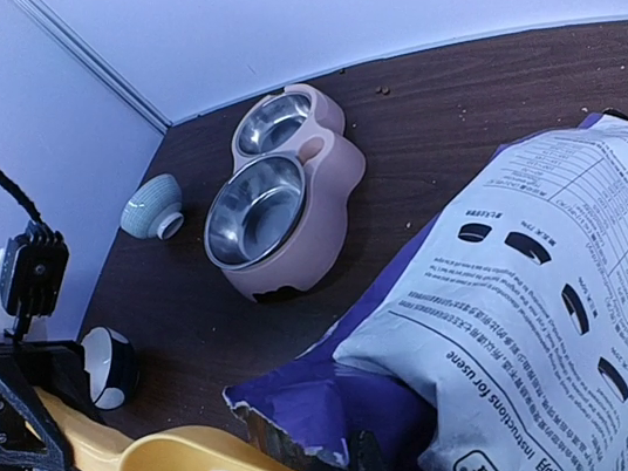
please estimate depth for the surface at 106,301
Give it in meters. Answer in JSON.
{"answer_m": 0.626}
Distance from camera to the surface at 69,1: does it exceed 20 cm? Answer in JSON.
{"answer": true}
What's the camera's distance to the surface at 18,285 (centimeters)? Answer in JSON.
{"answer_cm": 18.2}
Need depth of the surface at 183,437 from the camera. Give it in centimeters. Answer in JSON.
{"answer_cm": 13.5}
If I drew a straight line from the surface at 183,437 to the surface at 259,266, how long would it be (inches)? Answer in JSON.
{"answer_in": 10.1}
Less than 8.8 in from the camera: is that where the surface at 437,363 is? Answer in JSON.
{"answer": true}
